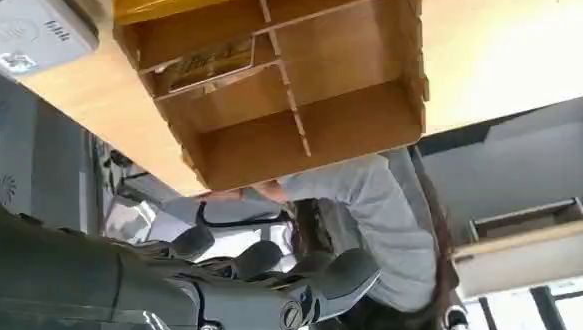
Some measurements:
Pick the farther one: the spot at column 256, row 212 or the spot at column 478, row 263. Return JSON.
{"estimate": "spot at column 478, row 263"}
From this vantage point, how far off is the spot at column 266, row 210 in cm? Return JSON.
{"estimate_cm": 131.9}
At which pixel can you see the sensor, and how far away, in cm? Return JSON.
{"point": [32, 31], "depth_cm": 30.6}
